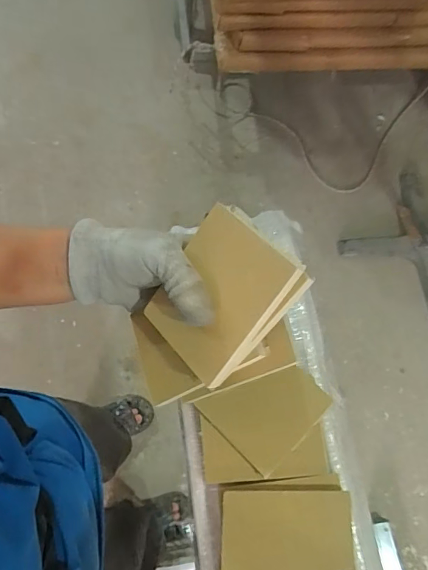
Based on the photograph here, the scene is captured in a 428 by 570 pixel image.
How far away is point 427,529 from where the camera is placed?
1.118 meters

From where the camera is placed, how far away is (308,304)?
0.402 meters

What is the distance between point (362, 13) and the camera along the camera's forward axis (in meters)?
1.204

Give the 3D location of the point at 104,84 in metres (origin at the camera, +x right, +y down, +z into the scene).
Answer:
(-0.388, -0.713, 1.579)

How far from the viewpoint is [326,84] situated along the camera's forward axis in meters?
1.578

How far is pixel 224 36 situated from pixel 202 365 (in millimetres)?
1278

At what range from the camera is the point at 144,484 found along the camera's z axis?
116.8cm

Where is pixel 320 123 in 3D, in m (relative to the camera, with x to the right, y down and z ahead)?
(0.380, -0.573, 1.569)

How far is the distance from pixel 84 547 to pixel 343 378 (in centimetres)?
102.7

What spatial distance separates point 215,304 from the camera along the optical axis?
288 mm

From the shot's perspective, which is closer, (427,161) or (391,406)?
(391,406)

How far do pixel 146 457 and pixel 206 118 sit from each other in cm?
114.9

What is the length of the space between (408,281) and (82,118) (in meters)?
1.213

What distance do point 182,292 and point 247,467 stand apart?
16.6 cm

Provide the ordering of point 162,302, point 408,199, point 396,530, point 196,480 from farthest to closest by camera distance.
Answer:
point 408,199 > point 396,530 > point 196,480 > point 162,302

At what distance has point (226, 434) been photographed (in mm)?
357

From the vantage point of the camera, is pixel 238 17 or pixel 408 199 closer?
pixel 238 17

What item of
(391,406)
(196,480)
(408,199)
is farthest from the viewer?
(408,199)

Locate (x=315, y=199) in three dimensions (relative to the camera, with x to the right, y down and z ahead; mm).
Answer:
(338, -285, 1463)

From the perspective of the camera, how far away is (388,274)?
52.73 inches

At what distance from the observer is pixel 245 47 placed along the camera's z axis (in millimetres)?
1301

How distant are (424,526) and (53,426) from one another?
1088 mm
